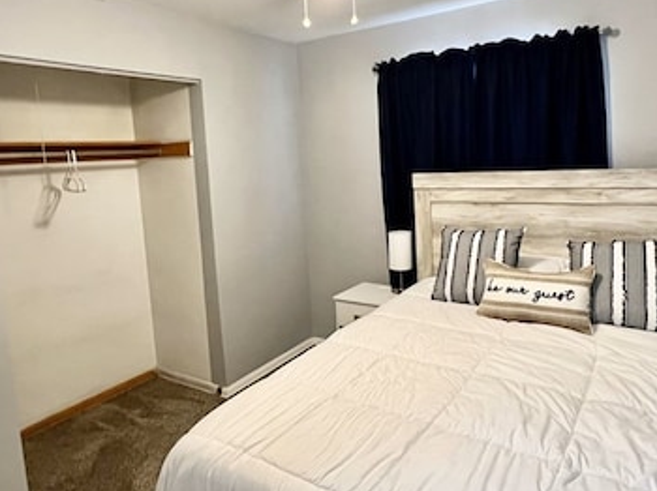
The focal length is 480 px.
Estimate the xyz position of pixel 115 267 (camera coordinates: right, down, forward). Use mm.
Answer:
(-1433, 132, 3313)

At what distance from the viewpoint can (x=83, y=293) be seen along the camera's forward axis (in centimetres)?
314

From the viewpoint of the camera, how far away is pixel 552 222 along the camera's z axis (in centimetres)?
262

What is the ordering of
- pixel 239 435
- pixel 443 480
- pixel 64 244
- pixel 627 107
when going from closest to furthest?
pixel 443 480 → pixel 239 435 → pixel 627 107 → pixel 64 244

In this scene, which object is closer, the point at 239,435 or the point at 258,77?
the point at 239,435

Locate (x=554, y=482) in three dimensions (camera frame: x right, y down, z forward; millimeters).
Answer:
(545, 564, 1179)

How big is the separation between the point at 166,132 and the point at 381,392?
2.30 m

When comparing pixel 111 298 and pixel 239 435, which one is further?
pixel 111 298

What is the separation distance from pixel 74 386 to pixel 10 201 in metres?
1.22

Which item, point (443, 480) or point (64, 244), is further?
point (64, 244)

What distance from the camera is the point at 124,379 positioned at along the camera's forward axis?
3429mm

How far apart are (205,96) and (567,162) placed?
7.08 ft

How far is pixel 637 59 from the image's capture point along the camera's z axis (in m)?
2.42

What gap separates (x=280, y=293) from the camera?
143 inches

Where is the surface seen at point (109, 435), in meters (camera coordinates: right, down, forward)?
(-1.24, 1.07, 2.86)

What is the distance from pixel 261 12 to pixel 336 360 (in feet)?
6.65

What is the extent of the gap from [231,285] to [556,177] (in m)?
2.09

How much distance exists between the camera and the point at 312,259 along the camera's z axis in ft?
12.6

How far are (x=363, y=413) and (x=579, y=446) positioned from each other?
0.61 metres

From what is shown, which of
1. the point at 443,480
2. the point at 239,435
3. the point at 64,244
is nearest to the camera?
the point at 443,480

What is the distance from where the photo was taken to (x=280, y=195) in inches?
139

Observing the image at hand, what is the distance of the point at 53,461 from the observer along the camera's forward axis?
2.65 metres

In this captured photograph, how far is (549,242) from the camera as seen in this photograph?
8.67 feet
